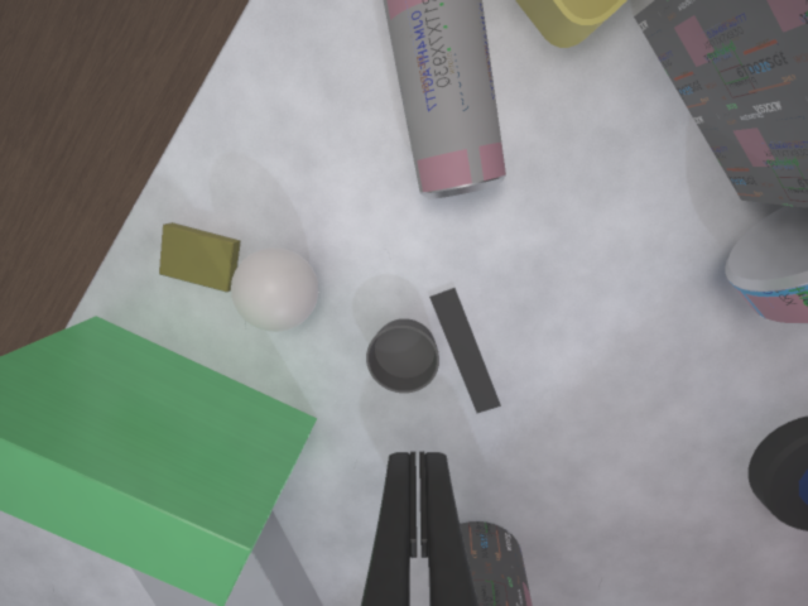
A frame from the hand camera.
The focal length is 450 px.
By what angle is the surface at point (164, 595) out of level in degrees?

0 deg

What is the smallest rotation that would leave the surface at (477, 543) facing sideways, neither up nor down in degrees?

0 deg

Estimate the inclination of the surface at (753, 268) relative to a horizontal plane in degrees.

90 deg

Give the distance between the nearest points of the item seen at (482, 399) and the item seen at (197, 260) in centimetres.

14 cm

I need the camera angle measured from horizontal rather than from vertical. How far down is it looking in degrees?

72 deg

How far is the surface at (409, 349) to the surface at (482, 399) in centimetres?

7 cm

